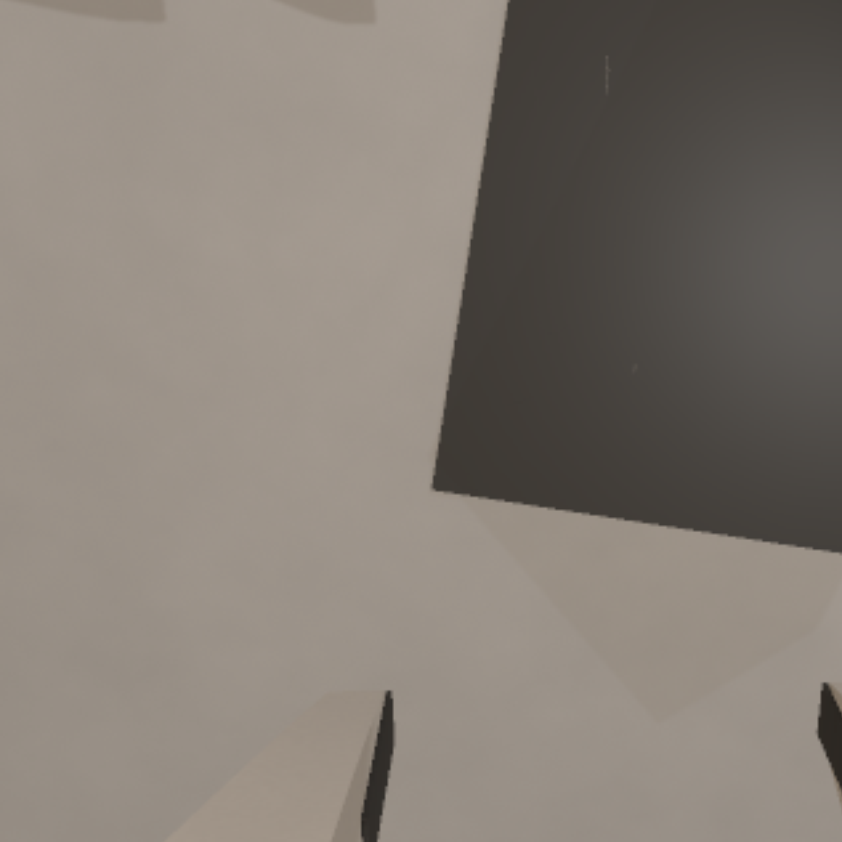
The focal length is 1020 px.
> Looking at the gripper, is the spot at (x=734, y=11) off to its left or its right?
Right.
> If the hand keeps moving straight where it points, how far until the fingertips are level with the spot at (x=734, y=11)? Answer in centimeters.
23.8 cm.
